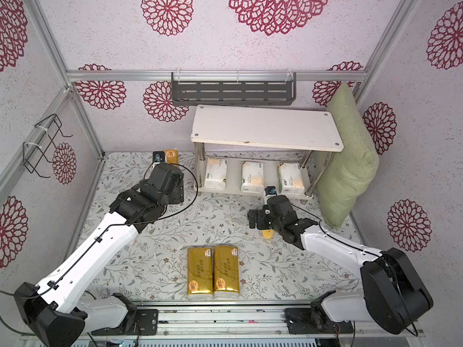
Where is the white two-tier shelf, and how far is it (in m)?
(310, 130), 0.826 m
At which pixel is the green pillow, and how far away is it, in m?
(345, 173), 0.776 m
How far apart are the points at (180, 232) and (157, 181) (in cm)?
48.5
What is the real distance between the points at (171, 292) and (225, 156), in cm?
68.8
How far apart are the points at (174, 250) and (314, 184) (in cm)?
60.0
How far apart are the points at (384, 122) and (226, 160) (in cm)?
61.3
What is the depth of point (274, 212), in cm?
71.8
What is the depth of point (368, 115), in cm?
98.2
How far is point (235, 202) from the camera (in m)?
1.05
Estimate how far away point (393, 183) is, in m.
0.85
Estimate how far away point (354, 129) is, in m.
0.79
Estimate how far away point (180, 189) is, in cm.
67.7
